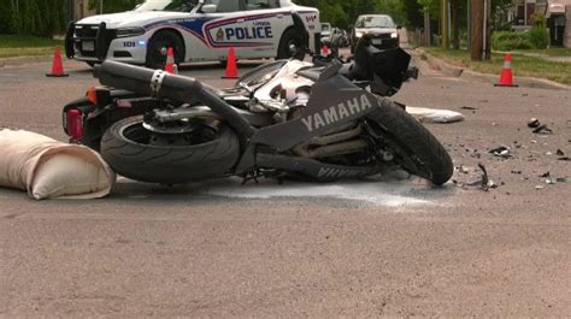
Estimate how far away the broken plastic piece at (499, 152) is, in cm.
808.6
